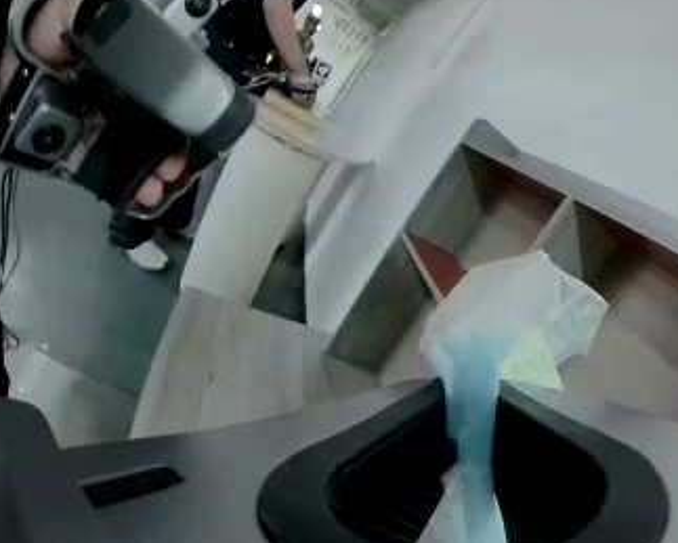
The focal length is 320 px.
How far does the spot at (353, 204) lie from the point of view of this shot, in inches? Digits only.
57.5
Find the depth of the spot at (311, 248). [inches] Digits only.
74.1
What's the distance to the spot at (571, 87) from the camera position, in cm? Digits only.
45.8
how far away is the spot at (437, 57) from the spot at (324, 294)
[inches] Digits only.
49.0
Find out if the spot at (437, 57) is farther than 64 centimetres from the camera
Yes
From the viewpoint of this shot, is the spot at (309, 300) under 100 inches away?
Yes
